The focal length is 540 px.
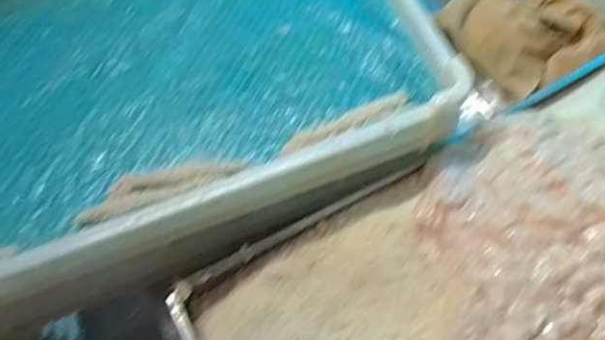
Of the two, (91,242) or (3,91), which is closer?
(91,242)

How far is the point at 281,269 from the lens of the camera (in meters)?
0.578

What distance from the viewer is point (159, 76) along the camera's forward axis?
0.621m

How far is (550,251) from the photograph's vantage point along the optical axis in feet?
1.633

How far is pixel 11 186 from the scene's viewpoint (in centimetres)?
59.3

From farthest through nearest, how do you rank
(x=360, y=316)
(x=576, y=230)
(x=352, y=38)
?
(x=352, y=38) → (x=360, y=316) → (x=576, y=230)

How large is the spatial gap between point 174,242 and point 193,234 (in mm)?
21

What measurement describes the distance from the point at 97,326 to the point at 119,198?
3.750ft

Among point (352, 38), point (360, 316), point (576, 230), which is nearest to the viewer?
point (576, 230)

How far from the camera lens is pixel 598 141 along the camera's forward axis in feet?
1.806

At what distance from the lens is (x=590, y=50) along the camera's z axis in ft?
2.135

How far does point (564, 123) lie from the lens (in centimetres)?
57.7

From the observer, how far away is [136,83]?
620 mm

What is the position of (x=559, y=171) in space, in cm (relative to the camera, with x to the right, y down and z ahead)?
(25.9, 0.1, 52.7)

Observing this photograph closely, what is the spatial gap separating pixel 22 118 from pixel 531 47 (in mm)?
621

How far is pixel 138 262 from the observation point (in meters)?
0.595

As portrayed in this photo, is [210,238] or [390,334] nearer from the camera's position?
[390,334]

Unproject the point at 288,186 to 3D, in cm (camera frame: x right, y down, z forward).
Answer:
(-1.3, 1.5, 55.1)

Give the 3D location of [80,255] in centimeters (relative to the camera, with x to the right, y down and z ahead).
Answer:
(-20.7, 7.8, 53.6)

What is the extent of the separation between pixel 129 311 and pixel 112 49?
1.075 m

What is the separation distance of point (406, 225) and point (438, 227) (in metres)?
0.032

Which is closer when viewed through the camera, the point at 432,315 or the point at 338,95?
the point at 432,315

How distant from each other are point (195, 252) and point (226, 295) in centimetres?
6.5
